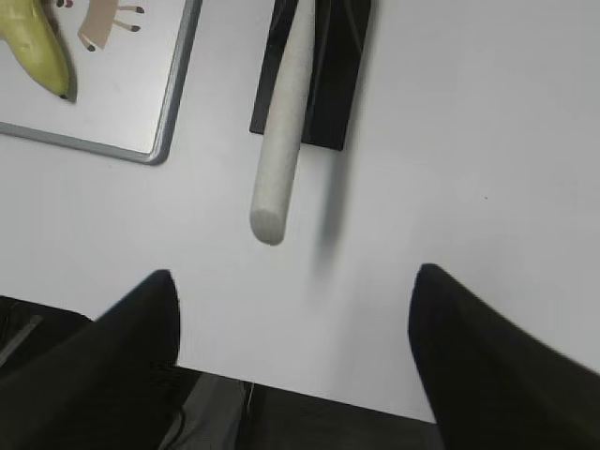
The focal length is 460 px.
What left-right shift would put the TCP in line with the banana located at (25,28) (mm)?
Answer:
195 mm left
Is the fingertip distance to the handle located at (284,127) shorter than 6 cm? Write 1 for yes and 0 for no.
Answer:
0
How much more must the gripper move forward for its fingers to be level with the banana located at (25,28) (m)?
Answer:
0.272 m
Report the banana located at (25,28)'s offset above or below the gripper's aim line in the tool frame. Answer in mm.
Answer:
52 mm up
